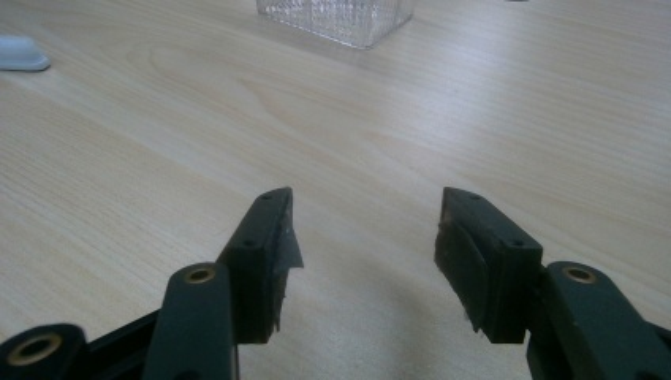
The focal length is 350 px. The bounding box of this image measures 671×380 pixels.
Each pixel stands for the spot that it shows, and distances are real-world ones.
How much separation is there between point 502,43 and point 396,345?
23.8 cm

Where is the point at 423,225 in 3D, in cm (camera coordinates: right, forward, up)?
(3.7, 14.3, -1.5)

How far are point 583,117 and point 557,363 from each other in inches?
7.41

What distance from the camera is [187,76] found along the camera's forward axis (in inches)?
8.03

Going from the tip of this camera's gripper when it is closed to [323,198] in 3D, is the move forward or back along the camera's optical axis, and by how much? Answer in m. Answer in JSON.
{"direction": "forward", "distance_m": 0.037}

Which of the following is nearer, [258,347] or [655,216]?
[258,347]

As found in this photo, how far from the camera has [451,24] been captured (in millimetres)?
269

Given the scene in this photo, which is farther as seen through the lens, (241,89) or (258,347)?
(241,89)

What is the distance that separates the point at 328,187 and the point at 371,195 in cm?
1.9

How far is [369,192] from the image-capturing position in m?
0.15

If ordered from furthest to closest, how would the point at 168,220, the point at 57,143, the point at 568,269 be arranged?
the point at 57,143, the point at 168,220, the point at 568,269

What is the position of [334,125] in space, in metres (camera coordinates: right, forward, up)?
(0.000, 0.181, 0.033)

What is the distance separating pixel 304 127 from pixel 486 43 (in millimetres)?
165

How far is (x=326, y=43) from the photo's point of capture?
0.781ft

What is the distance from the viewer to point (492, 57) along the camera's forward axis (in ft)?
0.78

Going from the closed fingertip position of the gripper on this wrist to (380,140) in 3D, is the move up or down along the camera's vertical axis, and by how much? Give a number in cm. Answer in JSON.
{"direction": "up", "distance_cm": 3.2}

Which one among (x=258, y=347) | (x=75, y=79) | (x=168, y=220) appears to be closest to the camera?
(x=258, y=347)

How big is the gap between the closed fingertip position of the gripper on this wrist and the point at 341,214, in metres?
0.03

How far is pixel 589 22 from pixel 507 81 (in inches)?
5.62

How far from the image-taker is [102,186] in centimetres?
14.8

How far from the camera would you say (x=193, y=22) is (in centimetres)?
24.8

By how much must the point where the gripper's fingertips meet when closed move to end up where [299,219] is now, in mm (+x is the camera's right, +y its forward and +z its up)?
(-23, 29, -6)

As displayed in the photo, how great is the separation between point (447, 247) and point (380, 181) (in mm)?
68

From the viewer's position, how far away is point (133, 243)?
0.429 feet

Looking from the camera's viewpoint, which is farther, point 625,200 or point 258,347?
point 625,200

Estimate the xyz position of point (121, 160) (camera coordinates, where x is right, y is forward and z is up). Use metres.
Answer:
(-0.099, 0.158, 0.013)

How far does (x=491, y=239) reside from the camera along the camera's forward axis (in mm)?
73
